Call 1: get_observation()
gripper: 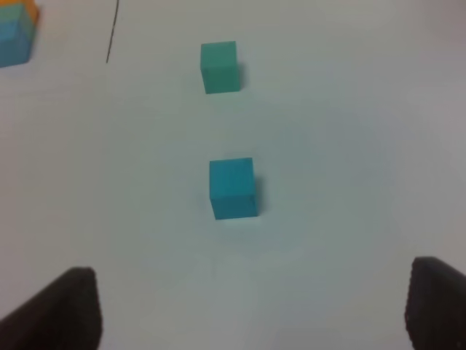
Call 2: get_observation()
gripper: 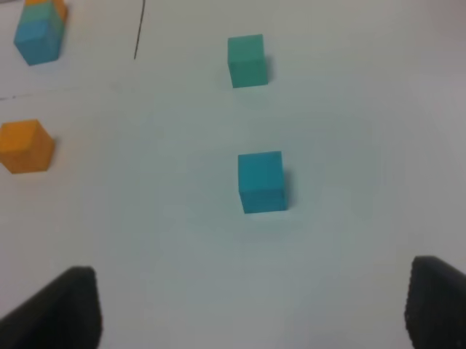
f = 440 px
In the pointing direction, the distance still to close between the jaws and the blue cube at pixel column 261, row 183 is 249 millimetres.
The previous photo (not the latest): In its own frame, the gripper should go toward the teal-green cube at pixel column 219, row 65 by 16 millimetres left and 3 millimetres up.
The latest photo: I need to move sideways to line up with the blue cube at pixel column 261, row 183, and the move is 23 millimetres right.
